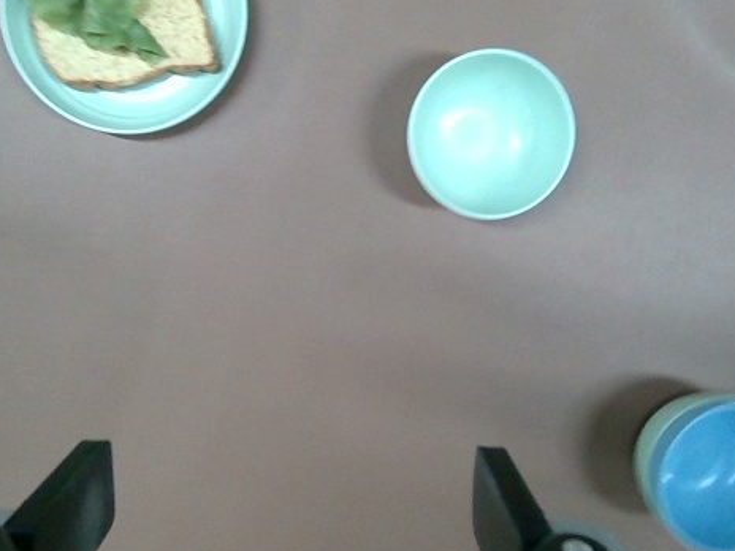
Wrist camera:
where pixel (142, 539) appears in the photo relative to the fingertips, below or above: Below.
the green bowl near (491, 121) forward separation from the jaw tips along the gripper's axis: 15.3 inches.
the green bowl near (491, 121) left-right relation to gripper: Right.
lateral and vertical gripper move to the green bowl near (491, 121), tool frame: Right by 5.9 inches and up by 5.5 inches.
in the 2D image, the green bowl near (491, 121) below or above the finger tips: Above.
